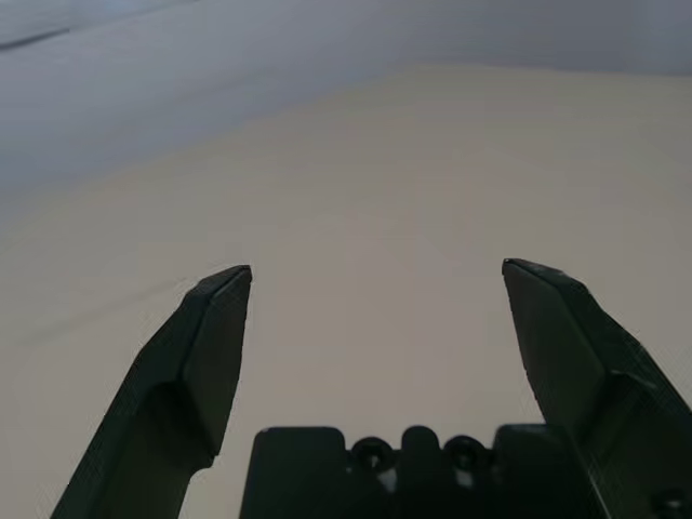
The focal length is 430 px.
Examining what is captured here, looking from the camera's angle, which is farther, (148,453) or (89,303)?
(89,303)

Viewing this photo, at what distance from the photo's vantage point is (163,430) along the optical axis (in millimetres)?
78

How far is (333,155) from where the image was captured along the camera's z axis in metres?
0.67

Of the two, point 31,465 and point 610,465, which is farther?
point 31,465

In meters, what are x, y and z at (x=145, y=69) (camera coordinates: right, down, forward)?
(-0.365, -0.350, 0.775)

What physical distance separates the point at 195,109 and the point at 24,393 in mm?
658

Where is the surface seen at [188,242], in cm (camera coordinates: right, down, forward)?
(-18.3, -2.2, 50.0)

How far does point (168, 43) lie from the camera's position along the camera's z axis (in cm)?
76.6

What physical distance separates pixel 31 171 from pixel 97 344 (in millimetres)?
635

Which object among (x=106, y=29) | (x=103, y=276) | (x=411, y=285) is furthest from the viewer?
(x=106, y=29)

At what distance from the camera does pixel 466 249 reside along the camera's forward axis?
39.4 centimetres

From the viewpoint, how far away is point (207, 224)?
0.54 meters

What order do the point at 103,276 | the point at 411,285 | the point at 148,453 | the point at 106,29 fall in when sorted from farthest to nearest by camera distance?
the point at 106,29 → the point at 103,276 → the point at 411,285 → the point at 148,453

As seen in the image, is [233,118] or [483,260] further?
[233,118]

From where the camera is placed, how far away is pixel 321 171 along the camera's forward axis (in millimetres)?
620

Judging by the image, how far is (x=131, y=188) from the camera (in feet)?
2.31

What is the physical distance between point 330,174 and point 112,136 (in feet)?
1.62

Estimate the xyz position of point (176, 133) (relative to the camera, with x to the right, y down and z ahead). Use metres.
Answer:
(-0.339, -0.258, 0.859)

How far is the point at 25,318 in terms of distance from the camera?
423mm

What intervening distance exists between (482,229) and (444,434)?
0.23 m

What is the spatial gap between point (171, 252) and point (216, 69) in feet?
1.62

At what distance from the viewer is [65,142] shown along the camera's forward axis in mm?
798

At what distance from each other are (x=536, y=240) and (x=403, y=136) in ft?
1.17
